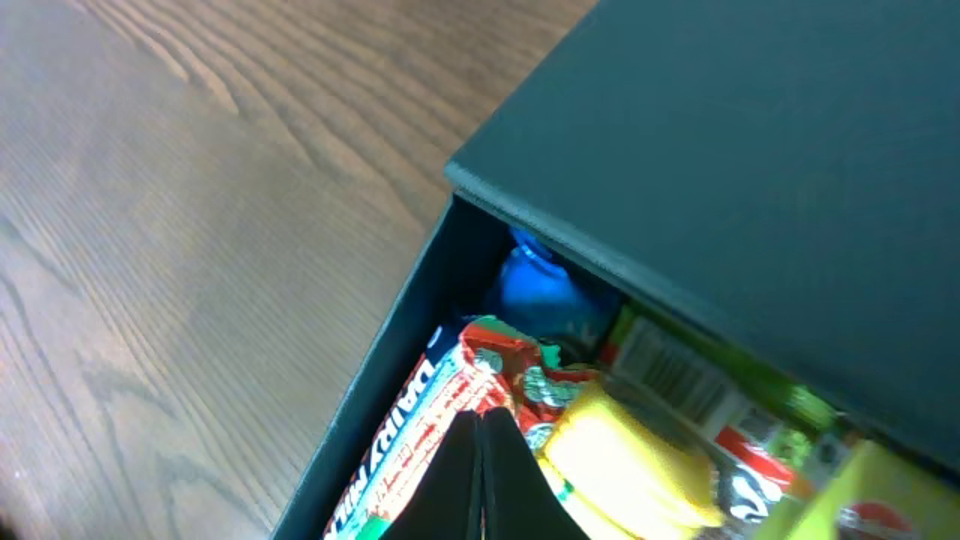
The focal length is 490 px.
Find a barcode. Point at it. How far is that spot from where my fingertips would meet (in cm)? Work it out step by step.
Where the fingertips would meet: pixel (474, 446), depth ≈ 9.5 cm
Barcode: pixel (662, 365), depth ≈ 15.6 cm
Ahead = object depth − fingertip depth = 15.6 − 9.5 = 6.1 cm
Right of the fingertips ≈ 6.0 cm
Down from the fingertips ≈ -0.3 cm
Distance = √(ahead² + right² + down²) = √(6.1² + 6.0² + (-0.3)²) = 8.6 cm
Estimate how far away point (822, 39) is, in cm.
13.2
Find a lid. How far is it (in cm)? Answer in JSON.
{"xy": [722, 144], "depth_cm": 12.2}
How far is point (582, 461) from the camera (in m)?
0.117
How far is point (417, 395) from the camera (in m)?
0.140
